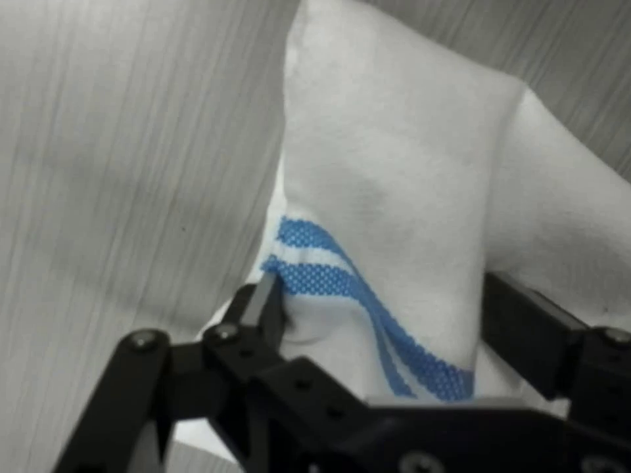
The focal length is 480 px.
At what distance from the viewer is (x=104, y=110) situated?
0.14m

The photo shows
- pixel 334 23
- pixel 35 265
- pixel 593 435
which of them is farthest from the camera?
pixel 35 265

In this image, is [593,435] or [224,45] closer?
[593,435]

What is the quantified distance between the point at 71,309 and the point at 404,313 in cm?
11.6

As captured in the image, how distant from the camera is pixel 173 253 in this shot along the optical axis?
0.16 metres

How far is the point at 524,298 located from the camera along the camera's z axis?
0.15 meters

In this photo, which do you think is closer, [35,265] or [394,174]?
[394,174]

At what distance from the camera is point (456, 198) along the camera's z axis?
0.14 m

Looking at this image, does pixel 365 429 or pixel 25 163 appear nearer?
pixel 365 429

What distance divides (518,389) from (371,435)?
0.11 m

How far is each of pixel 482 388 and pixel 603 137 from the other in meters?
0.09

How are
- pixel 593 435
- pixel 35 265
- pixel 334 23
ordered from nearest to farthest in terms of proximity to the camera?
pixel 593 435
pixel 334 23
pixel 35 265

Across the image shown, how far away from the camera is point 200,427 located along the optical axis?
0.545 ft

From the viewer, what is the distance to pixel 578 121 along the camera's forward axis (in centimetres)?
14.7

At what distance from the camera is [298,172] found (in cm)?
14.3

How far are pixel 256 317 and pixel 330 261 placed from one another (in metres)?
0.03

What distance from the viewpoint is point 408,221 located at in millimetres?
140

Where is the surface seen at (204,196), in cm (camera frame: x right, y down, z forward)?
(-3.6, -1.3, 15.4)

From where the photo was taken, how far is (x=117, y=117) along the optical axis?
0.477 ft

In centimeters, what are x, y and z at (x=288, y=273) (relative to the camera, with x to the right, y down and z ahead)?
(-0.8, 1.1, 14.7)

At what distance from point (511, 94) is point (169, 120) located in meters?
0.10

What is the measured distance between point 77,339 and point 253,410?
105mm

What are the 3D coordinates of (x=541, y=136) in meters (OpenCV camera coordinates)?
(0.063, -0.028, 0.138)
